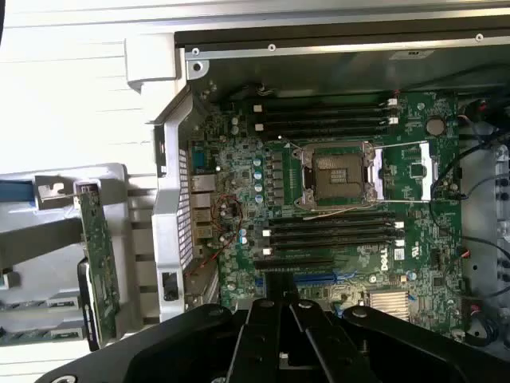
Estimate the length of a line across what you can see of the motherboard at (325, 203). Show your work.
Actual size ≈ 24.1 cm
Edges: (321, 97), (329, 304)
Size in the image = √((329 - 321)² + (304 - 97)²) = 207 px
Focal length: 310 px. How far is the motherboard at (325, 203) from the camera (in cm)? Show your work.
Depth = focal length × actual size / size in the image = 310 × 24.1 / 207 = 36.1 cm
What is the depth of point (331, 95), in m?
0.36
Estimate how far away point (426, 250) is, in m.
0.37
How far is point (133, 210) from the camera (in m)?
0.38
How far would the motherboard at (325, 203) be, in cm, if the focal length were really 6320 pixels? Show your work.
Depth = focal length × actual size / size in the image = 6320 × 24.1 / 207 = 735.8 cm
